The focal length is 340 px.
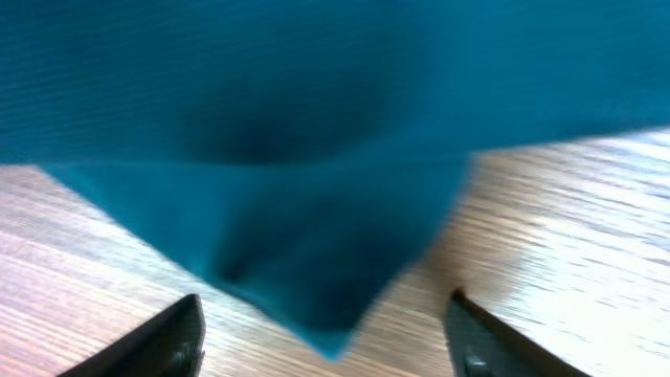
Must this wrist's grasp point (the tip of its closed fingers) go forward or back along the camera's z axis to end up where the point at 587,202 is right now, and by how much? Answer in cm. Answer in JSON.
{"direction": "back", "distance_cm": 1.9}

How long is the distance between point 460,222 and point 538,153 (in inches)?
0.94

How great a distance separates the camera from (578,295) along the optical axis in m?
0.085

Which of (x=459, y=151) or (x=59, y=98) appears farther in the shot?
(x=59, y=98)

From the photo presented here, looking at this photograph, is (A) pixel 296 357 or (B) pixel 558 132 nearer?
(B) pixel 558 132

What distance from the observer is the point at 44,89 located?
103 millimetres

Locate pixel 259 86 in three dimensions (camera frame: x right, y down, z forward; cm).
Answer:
(-1.9, -2.7, 8.9)

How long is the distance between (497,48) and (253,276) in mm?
94

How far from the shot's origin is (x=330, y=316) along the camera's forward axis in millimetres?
109

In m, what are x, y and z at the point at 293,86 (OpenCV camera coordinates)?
(-0.010, -0.026, 0.087)

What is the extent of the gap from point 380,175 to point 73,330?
6.27 inches

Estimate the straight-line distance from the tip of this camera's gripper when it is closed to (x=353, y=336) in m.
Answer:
0.021

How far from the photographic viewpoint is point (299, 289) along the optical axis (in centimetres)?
10.9

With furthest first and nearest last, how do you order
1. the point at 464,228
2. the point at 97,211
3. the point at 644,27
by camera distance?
1. the point at 97,211
2. the point at 464,228
3. the point at 644,27

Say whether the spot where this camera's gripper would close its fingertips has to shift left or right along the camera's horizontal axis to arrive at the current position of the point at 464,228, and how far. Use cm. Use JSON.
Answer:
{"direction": "right", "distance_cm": 3.4}

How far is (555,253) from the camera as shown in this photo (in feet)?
0.270

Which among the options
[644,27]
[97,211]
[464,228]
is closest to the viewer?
[644,27]

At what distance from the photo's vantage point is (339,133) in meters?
0.088

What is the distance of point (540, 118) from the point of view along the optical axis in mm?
75

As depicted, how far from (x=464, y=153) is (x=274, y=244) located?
6.1cm

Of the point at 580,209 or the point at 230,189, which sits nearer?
the point at 580,209

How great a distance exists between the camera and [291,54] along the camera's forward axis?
8.4 centimetres

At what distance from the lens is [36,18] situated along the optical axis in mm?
94

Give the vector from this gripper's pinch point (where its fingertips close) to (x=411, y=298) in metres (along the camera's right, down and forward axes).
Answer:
(0.024, -0.003, 0.004)

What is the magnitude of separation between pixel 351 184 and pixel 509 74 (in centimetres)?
4.5

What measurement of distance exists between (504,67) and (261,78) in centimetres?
5.7

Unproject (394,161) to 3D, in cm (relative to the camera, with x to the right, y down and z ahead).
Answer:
(1.6, -0.7, 8.7)
